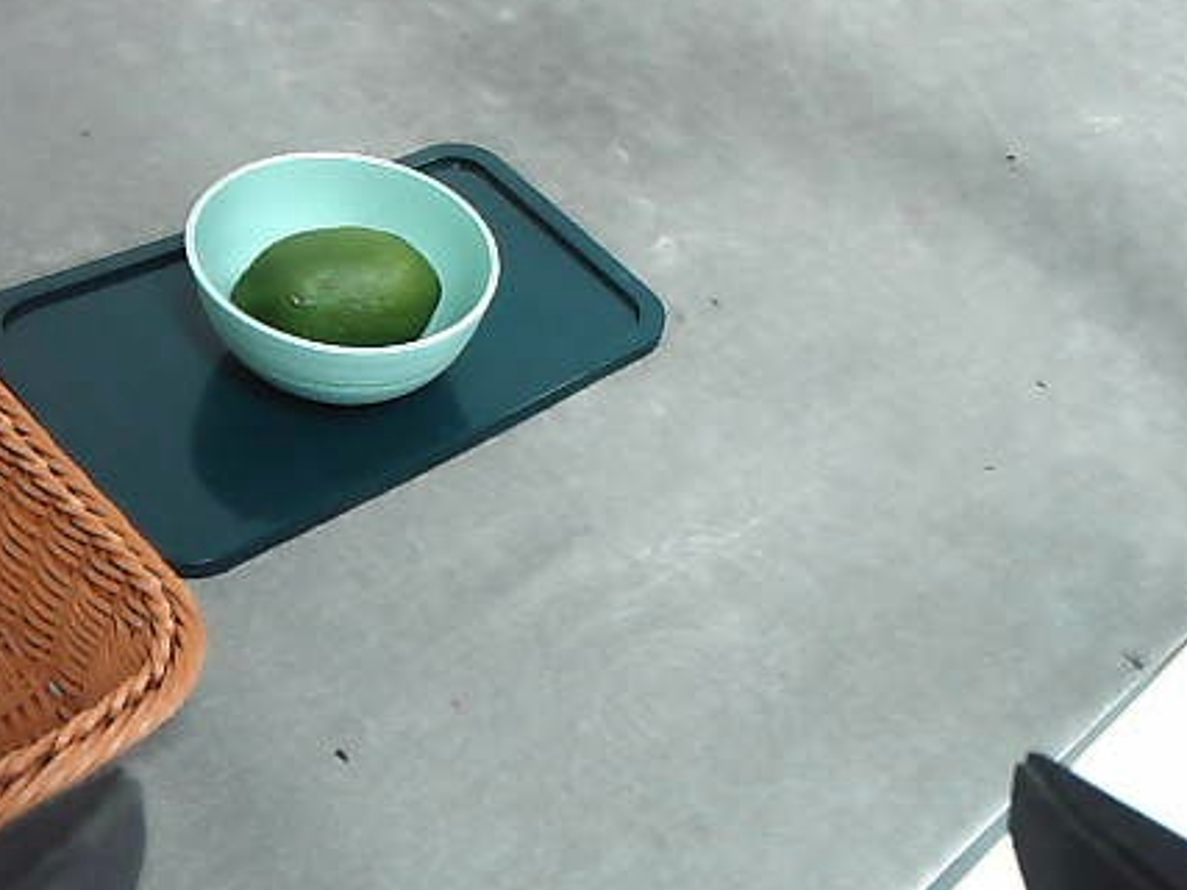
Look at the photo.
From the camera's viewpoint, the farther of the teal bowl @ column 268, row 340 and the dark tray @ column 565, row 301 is the dark tray.
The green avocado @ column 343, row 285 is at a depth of 49.9 centimetres.
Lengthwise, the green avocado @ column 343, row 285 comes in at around 7.6 centimetres.
